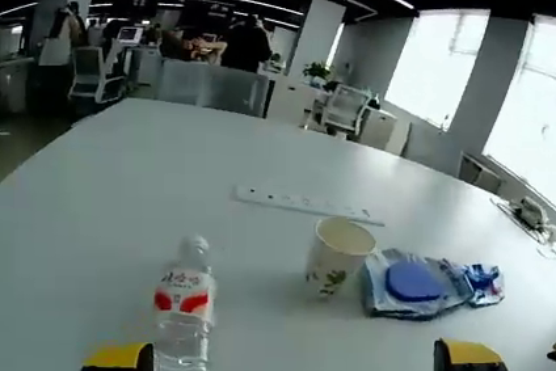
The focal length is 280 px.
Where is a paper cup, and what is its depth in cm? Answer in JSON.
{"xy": [336, 256], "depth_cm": 27.2}
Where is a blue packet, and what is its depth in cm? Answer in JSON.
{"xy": [424, 285], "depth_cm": 37.7}
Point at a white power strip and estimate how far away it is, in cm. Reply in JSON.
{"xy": [306, 206], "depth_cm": 49.2}
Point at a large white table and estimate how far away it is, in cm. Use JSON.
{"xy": [63, 227], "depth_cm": 26.8}
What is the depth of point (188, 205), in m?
0.393
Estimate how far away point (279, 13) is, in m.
4.728
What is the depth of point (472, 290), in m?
0.376
